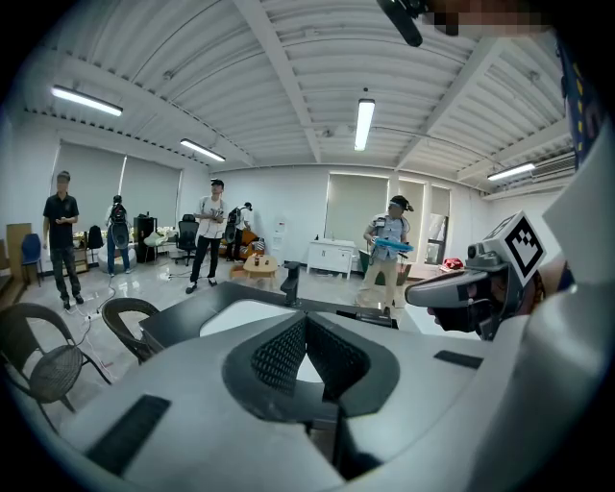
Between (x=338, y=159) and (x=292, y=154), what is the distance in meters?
1.173

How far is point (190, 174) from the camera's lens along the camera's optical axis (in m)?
3.598

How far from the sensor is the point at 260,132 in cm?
243.6

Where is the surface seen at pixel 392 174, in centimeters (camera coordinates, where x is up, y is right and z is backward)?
(178.6, 228.8, -323.9)

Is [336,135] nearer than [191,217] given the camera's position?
Yes

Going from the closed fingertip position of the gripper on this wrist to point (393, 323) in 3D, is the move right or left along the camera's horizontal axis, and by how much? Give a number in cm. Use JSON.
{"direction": "right", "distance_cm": 32.2}

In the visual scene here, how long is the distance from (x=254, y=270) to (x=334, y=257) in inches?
74.12

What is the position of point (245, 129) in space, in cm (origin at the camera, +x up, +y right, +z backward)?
(224.1, -116.2, -230.9)

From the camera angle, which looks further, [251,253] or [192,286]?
[251,253]

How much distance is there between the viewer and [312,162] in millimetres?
3382

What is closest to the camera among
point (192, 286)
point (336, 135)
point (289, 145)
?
point (192, 286)

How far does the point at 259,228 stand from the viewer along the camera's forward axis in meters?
4.041

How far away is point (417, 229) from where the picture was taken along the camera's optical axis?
330.9 centimetres

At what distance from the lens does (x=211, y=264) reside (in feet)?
7.144

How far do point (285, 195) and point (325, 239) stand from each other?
1.605m

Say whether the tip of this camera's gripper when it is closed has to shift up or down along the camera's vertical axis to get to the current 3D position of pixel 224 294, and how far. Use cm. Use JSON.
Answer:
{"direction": "down", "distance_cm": 18.7}

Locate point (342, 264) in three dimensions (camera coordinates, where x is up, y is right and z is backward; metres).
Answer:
(-0.496, 0.855, -3.192)

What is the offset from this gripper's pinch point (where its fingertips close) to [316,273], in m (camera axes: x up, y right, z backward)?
(-0.683, 0.279, -3.317)

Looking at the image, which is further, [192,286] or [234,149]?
[234,149]

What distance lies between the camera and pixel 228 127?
7.152 ft

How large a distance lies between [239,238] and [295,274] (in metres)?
3.406

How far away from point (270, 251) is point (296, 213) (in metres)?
1.289

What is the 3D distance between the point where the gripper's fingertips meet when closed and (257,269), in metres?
2.001

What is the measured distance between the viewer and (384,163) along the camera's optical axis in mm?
3009

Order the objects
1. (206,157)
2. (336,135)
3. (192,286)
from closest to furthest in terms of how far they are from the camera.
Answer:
(192,286), (336,135), (206,157)

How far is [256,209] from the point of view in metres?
4.020

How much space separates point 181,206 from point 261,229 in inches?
105.60
